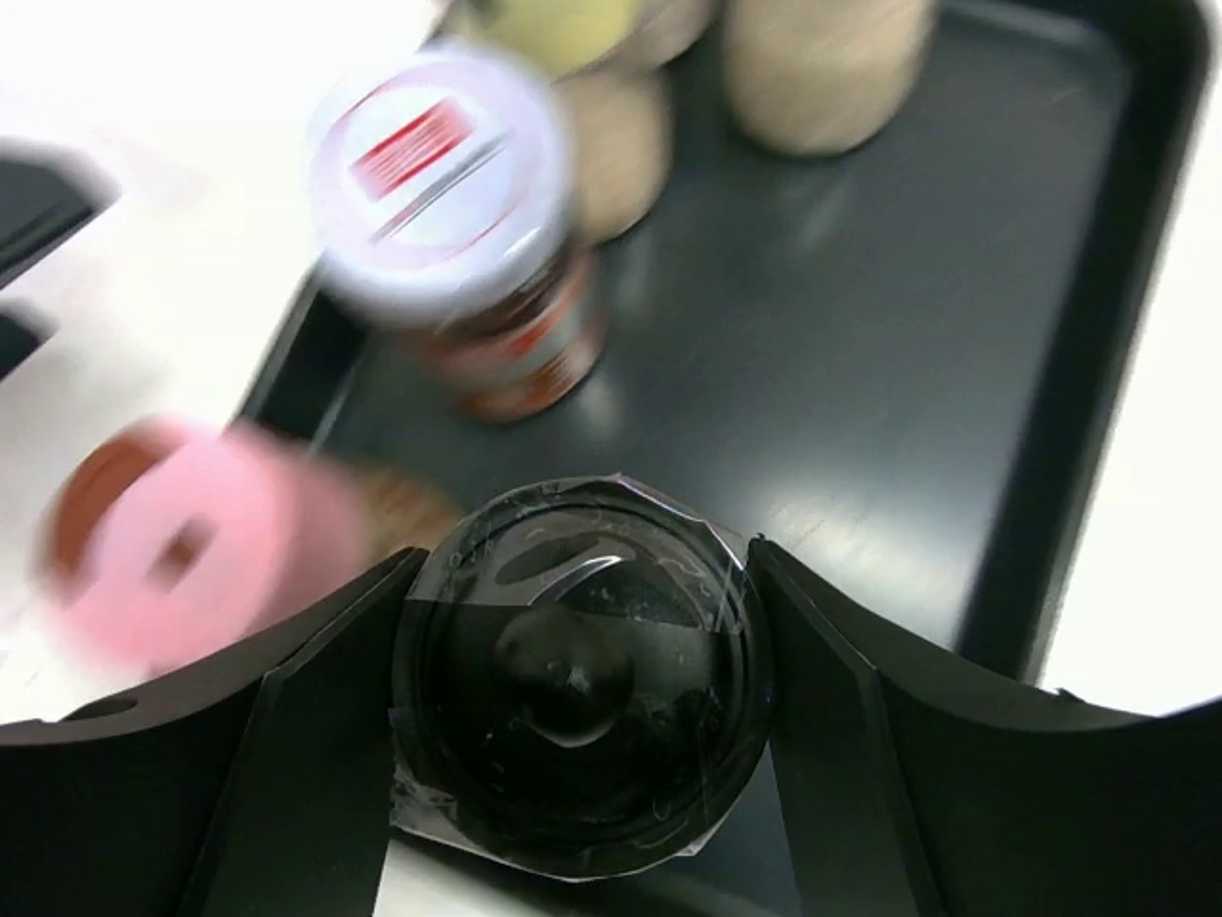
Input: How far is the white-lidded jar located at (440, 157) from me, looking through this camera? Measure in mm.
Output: 159 mm
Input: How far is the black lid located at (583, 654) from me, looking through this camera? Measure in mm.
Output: 114 mm
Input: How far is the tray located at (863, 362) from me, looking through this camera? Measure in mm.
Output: 242 mm
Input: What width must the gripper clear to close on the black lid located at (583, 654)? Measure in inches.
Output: 2 in
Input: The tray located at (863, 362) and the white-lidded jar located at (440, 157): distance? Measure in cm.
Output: 15 cm
